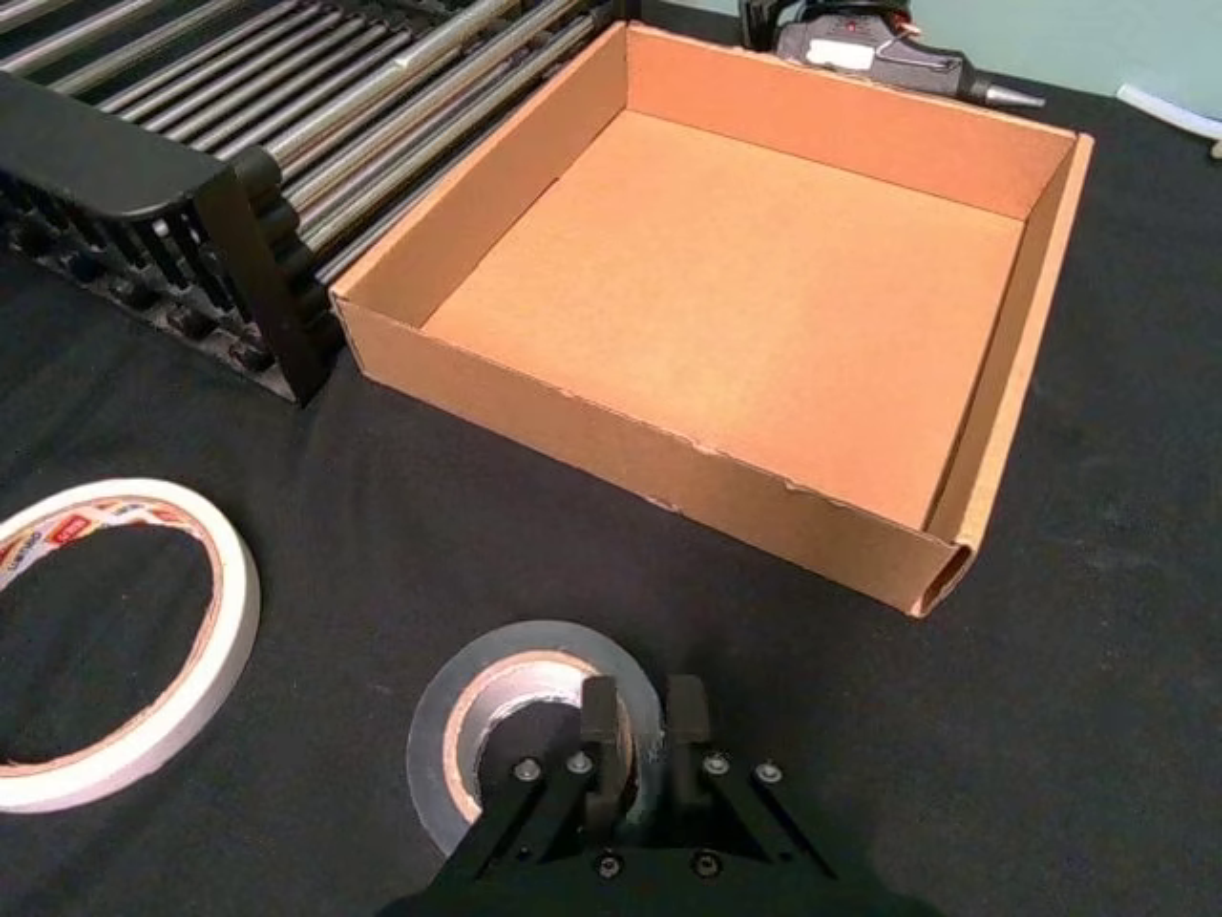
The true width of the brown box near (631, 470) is 20.2 cm.
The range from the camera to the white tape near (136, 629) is 21.3 cm.
